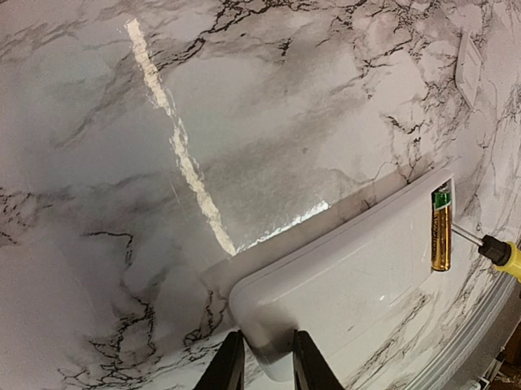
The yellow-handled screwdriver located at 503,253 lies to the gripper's right.
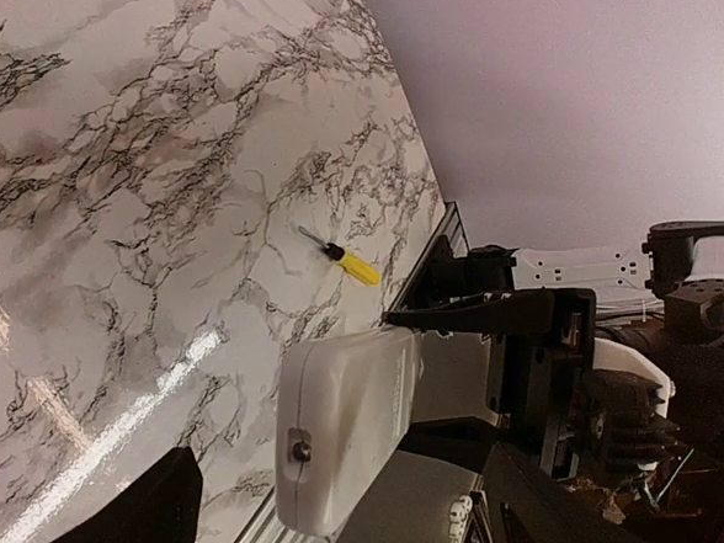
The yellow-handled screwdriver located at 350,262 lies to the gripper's right.
